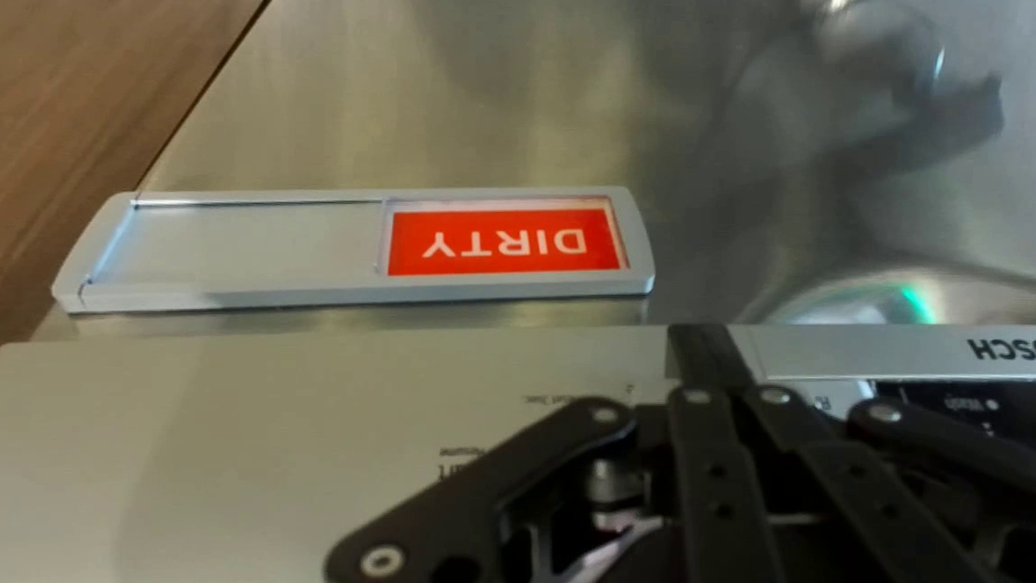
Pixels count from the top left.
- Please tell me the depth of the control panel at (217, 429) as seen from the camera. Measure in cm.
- roughly 16.4 centimetres
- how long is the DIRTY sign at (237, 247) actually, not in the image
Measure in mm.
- roughly 178 millimetres
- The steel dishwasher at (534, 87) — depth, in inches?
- roughly 12.8 inches
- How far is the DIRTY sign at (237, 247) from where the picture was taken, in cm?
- roughly 20.9 centimetres
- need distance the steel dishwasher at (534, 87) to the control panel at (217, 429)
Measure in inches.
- roughly 8.8 inches
